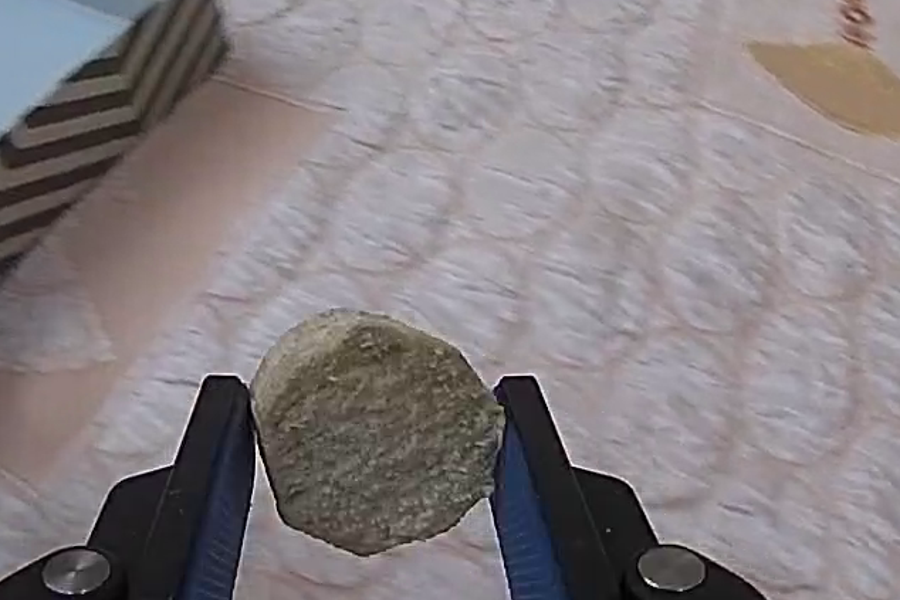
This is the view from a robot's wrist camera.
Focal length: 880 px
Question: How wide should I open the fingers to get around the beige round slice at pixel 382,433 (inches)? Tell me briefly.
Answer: Something like 1.2 in.

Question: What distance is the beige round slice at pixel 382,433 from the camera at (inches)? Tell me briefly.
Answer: Somewhere near 4.3 in.

